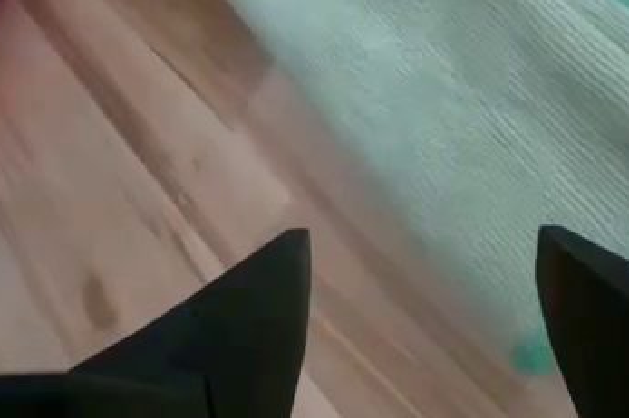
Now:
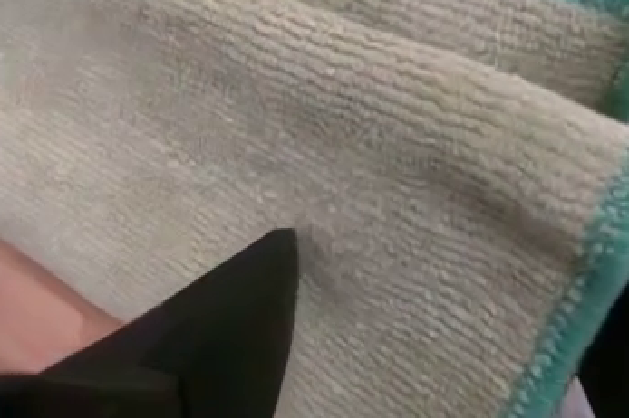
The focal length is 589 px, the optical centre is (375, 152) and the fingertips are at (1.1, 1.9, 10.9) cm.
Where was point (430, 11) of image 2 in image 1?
out of view
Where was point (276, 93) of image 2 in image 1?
[557, 66]
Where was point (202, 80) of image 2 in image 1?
[507, 40]
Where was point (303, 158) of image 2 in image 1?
[551, 108]
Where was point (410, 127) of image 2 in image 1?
out of view
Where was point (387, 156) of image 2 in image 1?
[608, 122]
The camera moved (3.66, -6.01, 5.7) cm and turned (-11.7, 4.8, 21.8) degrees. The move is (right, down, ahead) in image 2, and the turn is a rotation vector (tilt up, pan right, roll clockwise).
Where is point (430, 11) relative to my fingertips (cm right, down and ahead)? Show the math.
Match in image 1: out of view, so can't triangulate
Estimated depth ≈ 9.8 cm
Right of the camera = (x - centre x) · depth / focal length = (430 - 375) · 9.8 / 589 = 0.9 cm
Down from the camera = (y - centre y) · depth / focal length = (11 - 152) · 9.8 / 589 = -2.3 cm
From the fingertips = (right, down, depth) - fingertips = (0.9, -2.3, 9.8) - (1.1, 1.9, 10.9) = (-0.2, -4.2, -1.1) cm
If I closed now, would that point be between the fingertips? no
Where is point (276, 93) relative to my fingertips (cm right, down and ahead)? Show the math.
Match in image 1: (557, 66)
Lens distortion: small
Corrected for the turn = (557, 66) rotated by (11.7, -4.8, -21.8) degrees = (445, -113)
Parallax in y = -113 - 93 = -206 px
Pixels from centre = -113 - 152 = -265 px
Depth = (focal length · move down - pixels from centre · move ahead) / parallax = (589 · (-6.01) - (-265) · 5.7) / (-206) = (-3539.89 - (-1510.5)) / (-206) = -2029.39 / (-206) = 9.9 cm
Right of the camera = (x - centre x) · depth / focal length = (276 - 375) · 9.9 / 589 = -1.7 cm
Down from the camera = (y - centre y) · depth / focal length = (93 - 152) · 9.9 / 589 = -1.0 cm
From the fingertips = (right, down, depth) - fingertips = (-1.7, -1.0, 9.9) - (1.1, 1.9, 10.9) = (-2.8, -2.9, -1.0) cm
If I closed now, would that point be between the fingertips? no
